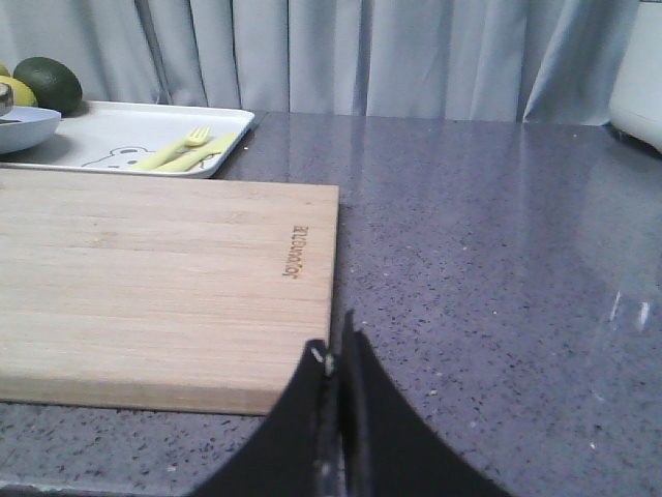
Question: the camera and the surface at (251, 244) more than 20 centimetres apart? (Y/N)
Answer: Y

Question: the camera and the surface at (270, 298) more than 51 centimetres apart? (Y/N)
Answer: N

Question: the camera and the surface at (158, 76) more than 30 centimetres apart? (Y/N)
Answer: Y

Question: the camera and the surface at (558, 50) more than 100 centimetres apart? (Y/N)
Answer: N

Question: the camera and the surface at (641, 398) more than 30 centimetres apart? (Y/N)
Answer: N

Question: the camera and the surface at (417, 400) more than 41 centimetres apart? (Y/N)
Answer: N

